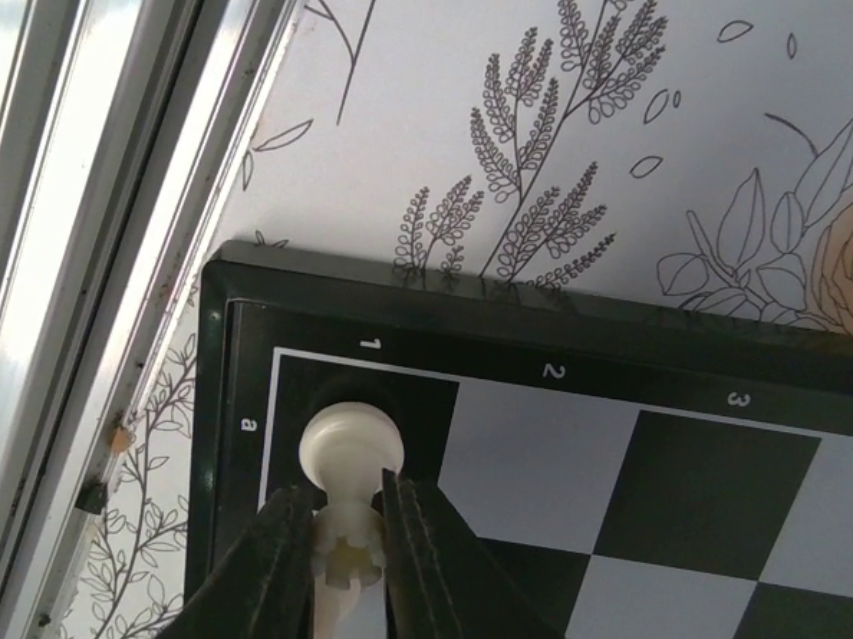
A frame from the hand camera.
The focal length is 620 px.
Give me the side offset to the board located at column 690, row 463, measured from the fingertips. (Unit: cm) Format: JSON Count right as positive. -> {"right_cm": 5.8}
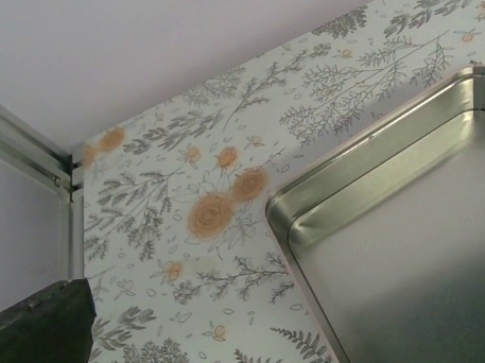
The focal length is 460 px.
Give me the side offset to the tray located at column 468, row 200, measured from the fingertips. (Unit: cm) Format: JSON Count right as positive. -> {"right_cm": 11.4}
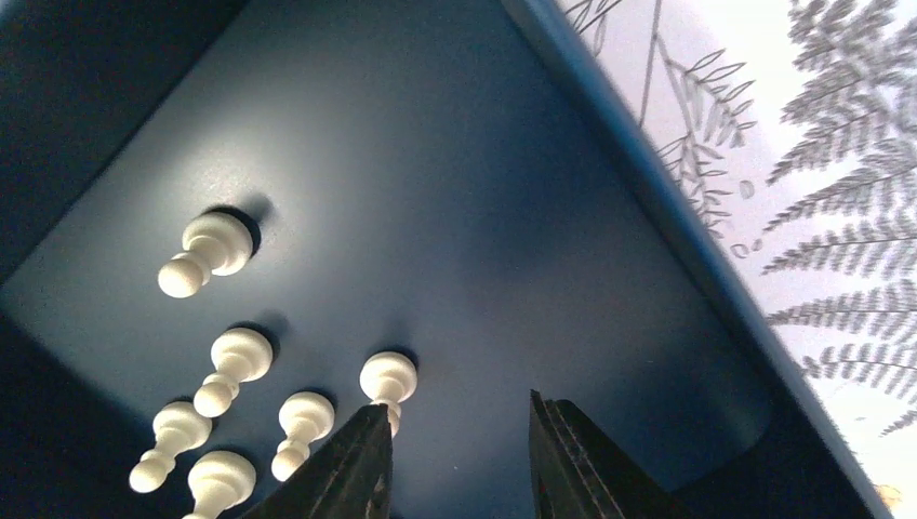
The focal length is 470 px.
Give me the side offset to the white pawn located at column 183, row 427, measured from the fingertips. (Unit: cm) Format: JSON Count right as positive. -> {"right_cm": -8.6}
